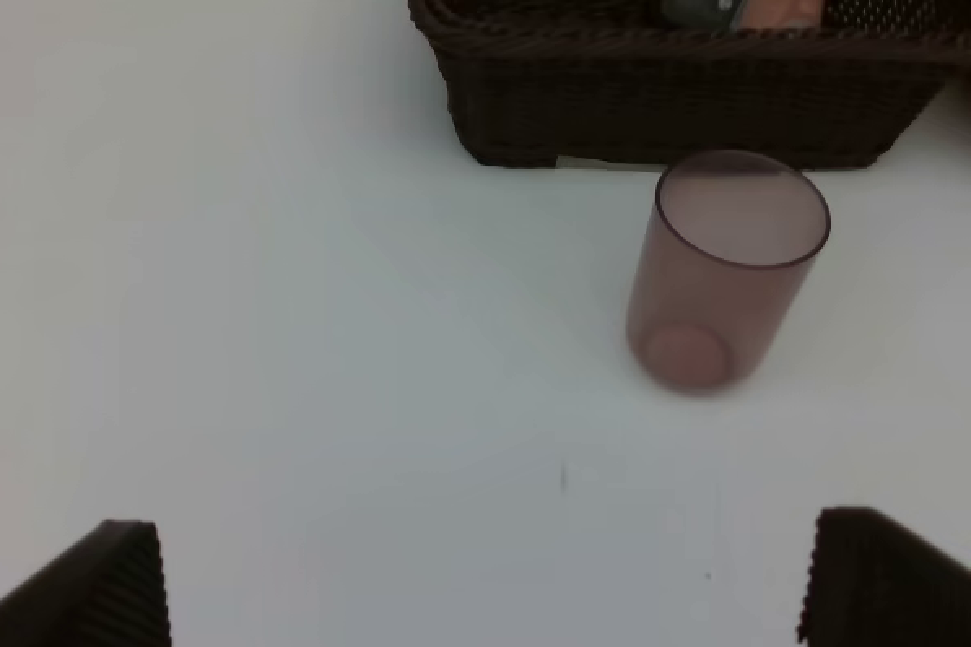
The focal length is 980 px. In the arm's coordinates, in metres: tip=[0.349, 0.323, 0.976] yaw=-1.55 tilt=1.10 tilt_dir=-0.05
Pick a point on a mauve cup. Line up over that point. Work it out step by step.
Mauve cup: at (737, 233)
Spot straight below the gripper: below the picture
Gap right in the picture ~ 0.141 m
Gap up in the picture ~ 0.238 m
Picture right, in the arm's axes = (cos(yaw), sin(yaw)) = (cos(-1.55), sin(-1.55)) = (0.021, -1.000)
Picture up, in the arm's axes = (-sin(yaw), cos(yaw)) = (1.000, 0.021)
Move = gap right * picture right + gap up * picture up = 0.141 * (0.021, -1.000) + 0.238 * (1.000, 0.021) = (0.241, -0.136) m
Goal = tip + move = (0.349, 0.323) + (0.241, -0.136) = (0.590, 0.187) m
Distance to move = sqrt(0.241**2 + (-0.136)**2) = 0.277 m
Lined up already (within 0.02 m)? 0.277 >= 0.02, so no
